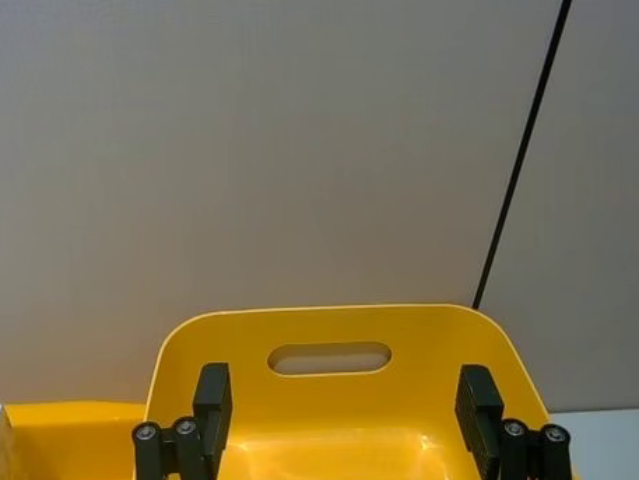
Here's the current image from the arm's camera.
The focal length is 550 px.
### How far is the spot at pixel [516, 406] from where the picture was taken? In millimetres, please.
approximately 305 millimetres

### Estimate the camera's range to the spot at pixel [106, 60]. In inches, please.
approximately 9.2 inches

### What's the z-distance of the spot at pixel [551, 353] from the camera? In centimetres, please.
approximately 38.0 centimetres

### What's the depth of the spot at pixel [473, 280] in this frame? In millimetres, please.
approximately 332 millimetres

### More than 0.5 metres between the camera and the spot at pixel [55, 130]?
no

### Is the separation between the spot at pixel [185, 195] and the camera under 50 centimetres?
yes

